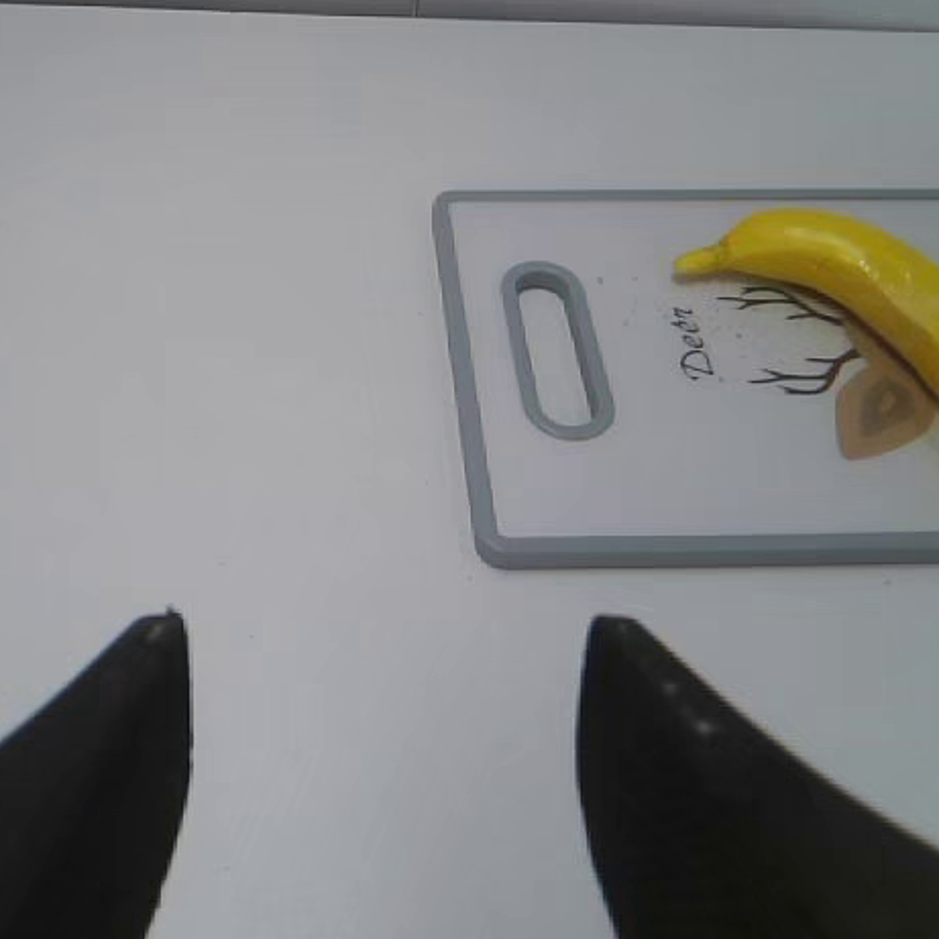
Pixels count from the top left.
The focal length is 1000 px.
If I wanted my jaws lined up with the board at [667, 479], how far would I slide sideways? (in centimeters) Use signs: + is left.
-12.2
What is the depth gap between the gripper fingertips and the board at [667, 479], along the approach direction only? (in centimeters)
28.3
